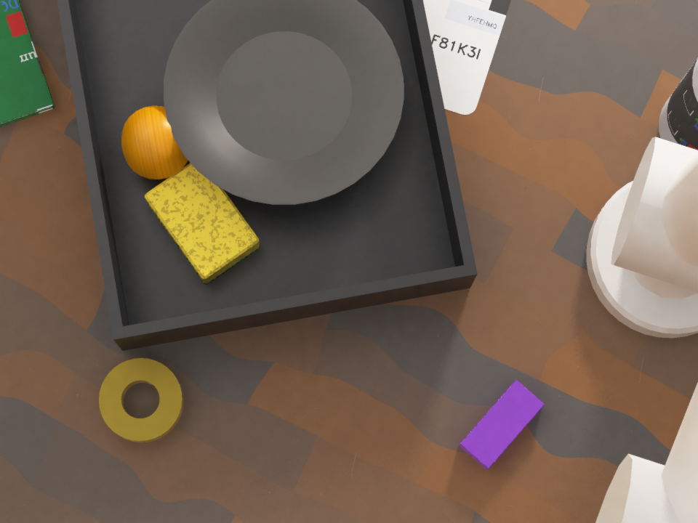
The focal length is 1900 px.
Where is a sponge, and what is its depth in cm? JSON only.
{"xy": [202, 223], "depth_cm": 158.7}
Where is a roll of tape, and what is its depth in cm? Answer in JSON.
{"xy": [118, 389], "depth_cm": 158.0}
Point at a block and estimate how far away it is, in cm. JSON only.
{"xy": [501, 425], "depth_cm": 157.8}
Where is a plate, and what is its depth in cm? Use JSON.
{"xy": [283, 96], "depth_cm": 159.7}
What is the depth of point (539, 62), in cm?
165.3
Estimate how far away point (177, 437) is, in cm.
159.3
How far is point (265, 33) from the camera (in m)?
1.610
